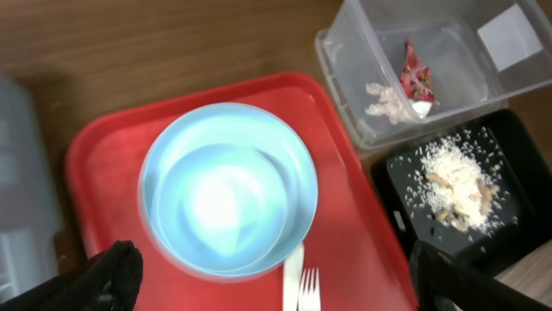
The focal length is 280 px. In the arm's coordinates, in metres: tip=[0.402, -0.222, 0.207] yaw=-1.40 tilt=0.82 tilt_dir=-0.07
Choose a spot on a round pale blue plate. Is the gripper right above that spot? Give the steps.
Round pale blue plate: pixel (233, 123)
Going straight down, the gripper lands at: (225, 254)
Gap right in the picture ≈ 0.000 m
Gap up in the picture ≈ 0.142 m
Picture right, in the arm's axes = (cos(yaw), sin(yaw)) = (cos(-1.40), sin(-1.40)) = (0.170, -0.985)
Picture up, in the arm's axes = (-sin(yaw), cos(yaw)) = (0.985, 0.170)
Move = gap right × picture right + gap up × picture up = 0.000 × (0.170, -0.985) + 0.142 × (0.985, 0.170) = (0.140, 0.024) m
New position = tip + move = (0.402, -0.222) + (0.140, 0.024) = (0.542, -0.198) m
Distance to move = √(0.140² + 0.024²) = 0.142 m
Lined up (within 0.02 m)? 0.142 ≥ 0.02, so no
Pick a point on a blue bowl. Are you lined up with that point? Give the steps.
Blue bowl: pixel (219, 212)
Going straight down, the gripper lands at: (225, 254)
Gap right in the picture ≈ -0.008 m
Gap up in the picture ≈ 0.042 m
Picture right, in the arm's axes = (cos(yaw), sin(yaw)) = (cos(-1.40), sin(-1.40)) = (0.170, -0.985)
Picture up, in the arm's axes = (-sin(yaw), cos(yaw)) = (0.985, 0.170)
Move = gap right × picture right + gap up × picture up = -0.008 × (0.170, -0.985) + 0.042 × (0.985, 0.170) = (0.040, 0.015) m
New position = tip + move = (0.402, -0.222) + (0.040, 0.015) = (0.442, -0.207) m
Distance to move = √(0.040² + 0.015²) = 0.043 m
Lined up (within 0.02 m)? 0.043 ≥ 0.02, so no
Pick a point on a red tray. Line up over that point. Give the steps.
Red tray: pixel (351, 244)
Going straight down, the gripper lands at: (225, 254)
Gap right in the picture ≈ 0.147 m
Gap up in the picture ≈ 0.011 m
Picture right, in the arm's axes = (cos(yaw), sin(yaw)) = (cos(-1.40), sin(-1.40)) = (0.170, -0.985)
Picture up, in the arm's axes = (-sin(yaw), cos(yaw)) = (0.985, 0.170)
Move = gap right × picture right + gap up × picture up = 0.147 × (0.170, -0.985) + 0.011 × (0.985, 0.170) = (0.036, -0.143) m
New position = tip + move = (0.402, -0.222) + (0.036, -0.143) = (0.438, -0.365) m
Distance to move = √(0.036² + (-0.143)²) = 0.147 m
Lined up already (within 0.02 m)? 0.147 ≥ 0.02, so no
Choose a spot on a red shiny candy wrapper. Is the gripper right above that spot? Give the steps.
Red shiny candy wrapper: pixel (417, 72)
Going straight down, the gripper lands at: (225, 254)
Gap right in the picture ≈ 0.253 m
Gap up in the picture ≈ 0.246 m
Picture right, in the arm's axes = (cos(yaw), sin(yaw)) = (cos(-1.40), sin(-1.40)) = (0.170, -0.985)
Picture up, in the arm's axes = (-sin(yaw), cos(yaw)) = (0.985, 0.170)
Move = gap right × picture right + gap up × picture up = 0.253 × (0.170, -0.985) + 0.246 × (0.985, 0.170) = (0.285, -0.207) m
New position = tip + move = (0.402, -0.222) + (0.285, -0.207) = (0.687, -0.429) m
Distance to move = √(0.285² + (-0.207)²) = 0.352 m
Lined up (within 0.02 m)? 0.352 ≥ 0.02, so no
